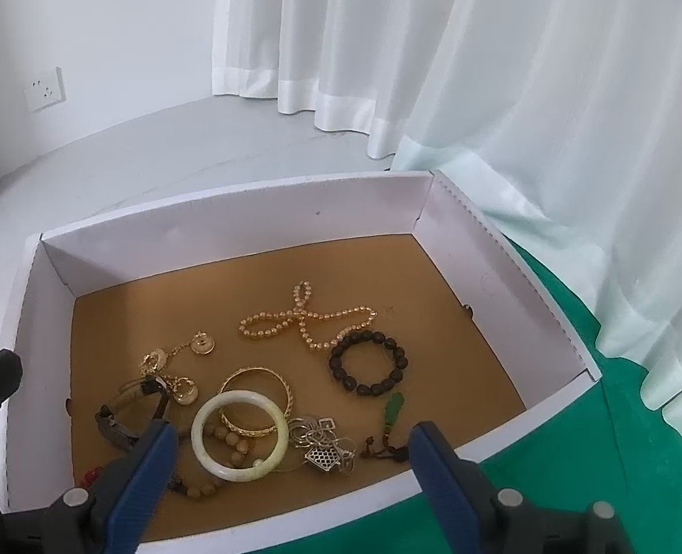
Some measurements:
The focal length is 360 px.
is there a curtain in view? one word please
yes

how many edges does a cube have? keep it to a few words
twelve edges

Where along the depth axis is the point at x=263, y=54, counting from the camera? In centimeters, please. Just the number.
75.0

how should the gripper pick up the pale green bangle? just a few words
gently, by the rim

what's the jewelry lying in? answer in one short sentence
it's lying in a shallow open box with white sides and a brown bottom.

